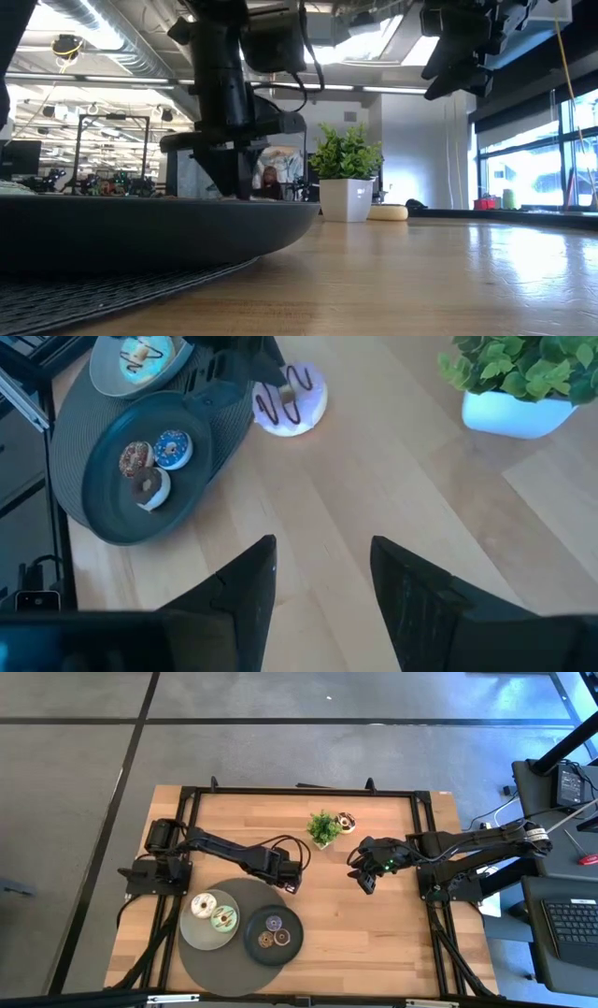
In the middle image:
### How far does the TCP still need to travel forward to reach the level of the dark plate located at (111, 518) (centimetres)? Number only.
23.7

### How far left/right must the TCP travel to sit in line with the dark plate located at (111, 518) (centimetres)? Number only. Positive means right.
-23.6

